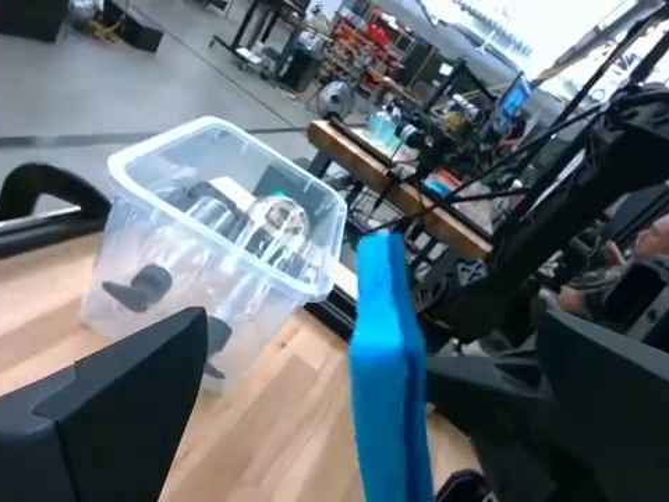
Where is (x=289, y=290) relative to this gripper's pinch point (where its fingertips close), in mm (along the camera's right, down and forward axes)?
(-44, 9, 217)

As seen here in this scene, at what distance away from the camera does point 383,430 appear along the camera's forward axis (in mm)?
103

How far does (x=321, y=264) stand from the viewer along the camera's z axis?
1.297 ft

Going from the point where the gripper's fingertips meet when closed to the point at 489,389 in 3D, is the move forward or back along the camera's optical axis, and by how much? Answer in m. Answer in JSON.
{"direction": "forward", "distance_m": 0.083}

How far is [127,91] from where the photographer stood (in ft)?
10.460

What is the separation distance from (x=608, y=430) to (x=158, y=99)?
3.789 metres

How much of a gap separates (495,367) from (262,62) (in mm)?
5441

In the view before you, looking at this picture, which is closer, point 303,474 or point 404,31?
point 303,474

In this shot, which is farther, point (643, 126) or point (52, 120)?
point (52, 120)

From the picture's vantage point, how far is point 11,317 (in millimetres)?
352

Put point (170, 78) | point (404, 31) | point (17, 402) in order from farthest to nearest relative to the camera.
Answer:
point (404, 31), point (170, 78), point (17, 402)

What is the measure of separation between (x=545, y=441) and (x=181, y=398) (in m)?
0.164

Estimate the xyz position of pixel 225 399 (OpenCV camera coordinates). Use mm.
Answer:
(-98, 134, 405)

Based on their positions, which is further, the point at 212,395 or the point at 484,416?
the point at 212,395

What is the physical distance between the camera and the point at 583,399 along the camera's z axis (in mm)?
89

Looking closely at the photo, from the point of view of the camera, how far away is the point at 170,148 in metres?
0.412

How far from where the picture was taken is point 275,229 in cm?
47.7

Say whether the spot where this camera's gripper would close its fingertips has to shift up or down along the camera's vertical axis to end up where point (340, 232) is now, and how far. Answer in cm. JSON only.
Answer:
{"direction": "up", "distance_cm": 3.9}

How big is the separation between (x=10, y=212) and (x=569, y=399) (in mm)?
527

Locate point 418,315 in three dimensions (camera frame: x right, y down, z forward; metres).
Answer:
(0.102, 0.079, 0.546)

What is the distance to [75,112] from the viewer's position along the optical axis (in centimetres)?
253.4

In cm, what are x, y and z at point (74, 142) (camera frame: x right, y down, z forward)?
(-130.5, -54.2, 227.3)

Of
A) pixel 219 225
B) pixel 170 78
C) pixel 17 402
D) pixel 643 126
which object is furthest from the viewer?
pixel 170 78

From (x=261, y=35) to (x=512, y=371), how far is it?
5.606m

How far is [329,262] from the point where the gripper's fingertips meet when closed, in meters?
0.279

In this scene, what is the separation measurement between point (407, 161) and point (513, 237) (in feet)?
4.218

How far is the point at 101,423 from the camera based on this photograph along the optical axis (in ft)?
0.215
